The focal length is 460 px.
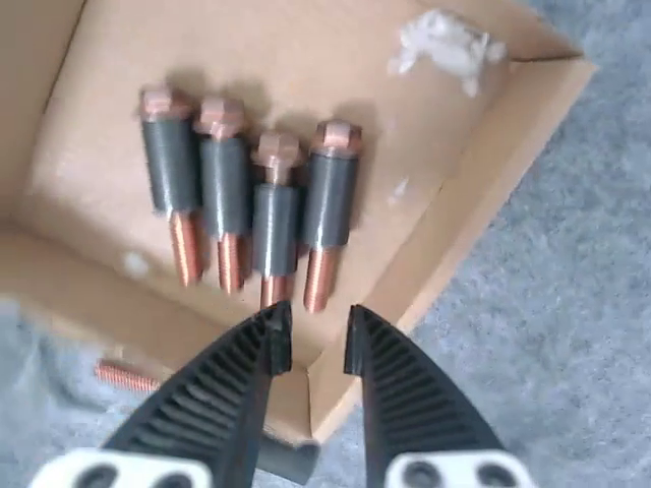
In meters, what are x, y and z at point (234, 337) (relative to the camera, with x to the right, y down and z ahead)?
(-0.024, 0.022, 0.108)

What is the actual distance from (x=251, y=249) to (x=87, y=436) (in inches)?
4.78

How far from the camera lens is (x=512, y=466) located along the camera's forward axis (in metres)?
0.07

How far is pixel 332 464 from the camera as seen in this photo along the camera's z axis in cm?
21.1

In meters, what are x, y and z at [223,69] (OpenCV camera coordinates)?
(-0.041, -0.064, 0.168)

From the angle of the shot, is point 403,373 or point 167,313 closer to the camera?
point 403,373

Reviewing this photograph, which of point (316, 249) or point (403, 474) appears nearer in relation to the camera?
point (403, 474)

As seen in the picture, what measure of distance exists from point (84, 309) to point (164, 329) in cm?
2.8

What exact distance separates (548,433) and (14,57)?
250 mm

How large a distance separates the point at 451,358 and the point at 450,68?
0.385ft

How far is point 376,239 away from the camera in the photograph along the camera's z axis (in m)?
0.18

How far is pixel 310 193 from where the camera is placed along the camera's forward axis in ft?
0.54

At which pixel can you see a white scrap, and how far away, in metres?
(442, 42), 0.152 metres

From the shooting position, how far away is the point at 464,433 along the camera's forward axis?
3.25 inches

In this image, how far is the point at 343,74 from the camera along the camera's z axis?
0.17 metres

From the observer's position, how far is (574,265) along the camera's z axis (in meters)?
0.19

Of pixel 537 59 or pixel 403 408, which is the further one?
pixel 537 59

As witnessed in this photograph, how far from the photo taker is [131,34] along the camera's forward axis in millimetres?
165
